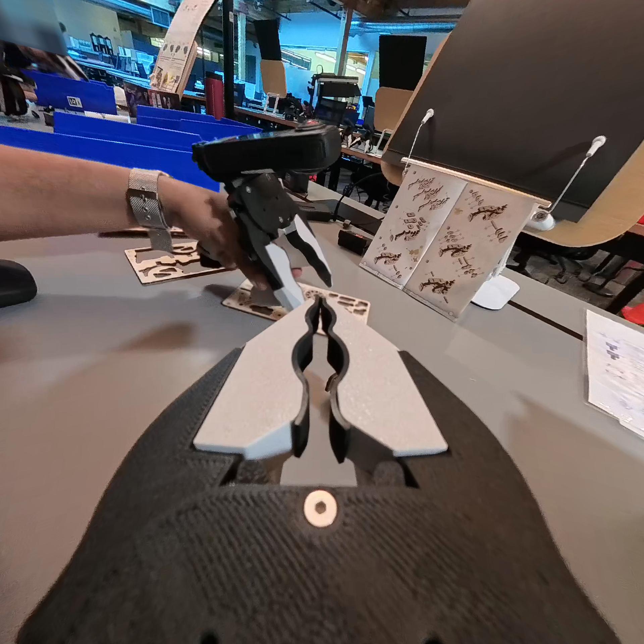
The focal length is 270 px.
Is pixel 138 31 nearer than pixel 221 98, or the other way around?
pixel 221 98

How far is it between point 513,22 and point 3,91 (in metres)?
1.196

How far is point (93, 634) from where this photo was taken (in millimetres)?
37

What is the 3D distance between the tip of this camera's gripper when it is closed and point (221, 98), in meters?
1.164

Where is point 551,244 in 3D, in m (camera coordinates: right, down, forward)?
(1.537, -0.521, 1.806)

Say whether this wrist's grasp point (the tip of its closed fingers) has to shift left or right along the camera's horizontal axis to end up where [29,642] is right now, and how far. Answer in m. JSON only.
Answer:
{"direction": "left", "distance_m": 0.042}

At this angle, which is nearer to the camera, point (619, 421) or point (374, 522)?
point (374, 522)

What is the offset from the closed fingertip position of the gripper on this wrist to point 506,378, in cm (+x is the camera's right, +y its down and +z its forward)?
(20.4, 7.6, 14.6)

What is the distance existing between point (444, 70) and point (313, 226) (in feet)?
1.025

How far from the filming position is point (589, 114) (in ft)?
1.001

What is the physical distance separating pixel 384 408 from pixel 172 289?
0.312 metres

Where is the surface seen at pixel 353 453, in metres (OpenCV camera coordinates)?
(0.009, 0.036, 0.073)

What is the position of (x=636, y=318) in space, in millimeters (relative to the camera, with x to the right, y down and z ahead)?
(2256, -25, 1940)

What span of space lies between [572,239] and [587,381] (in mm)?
168

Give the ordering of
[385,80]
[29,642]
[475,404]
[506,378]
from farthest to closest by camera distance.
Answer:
[385,80] > [506,378] > [475,404] > [29,642]

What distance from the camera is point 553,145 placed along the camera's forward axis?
1.054 feet

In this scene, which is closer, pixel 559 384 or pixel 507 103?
pixel 559 384

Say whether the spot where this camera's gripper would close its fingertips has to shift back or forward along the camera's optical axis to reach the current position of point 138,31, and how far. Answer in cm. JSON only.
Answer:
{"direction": "forward", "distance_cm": 447.3}

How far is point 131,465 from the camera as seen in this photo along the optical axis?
60mm

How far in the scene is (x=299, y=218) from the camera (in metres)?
0.308

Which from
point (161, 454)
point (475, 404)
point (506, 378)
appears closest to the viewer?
point (161, 454)

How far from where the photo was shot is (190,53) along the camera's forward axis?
93.6 centimetres

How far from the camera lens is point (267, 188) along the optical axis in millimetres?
261

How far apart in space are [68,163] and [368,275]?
1.176ft

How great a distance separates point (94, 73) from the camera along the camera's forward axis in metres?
4.040

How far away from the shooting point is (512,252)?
288.3 cm

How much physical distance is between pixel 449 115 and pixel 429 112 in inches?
1.13
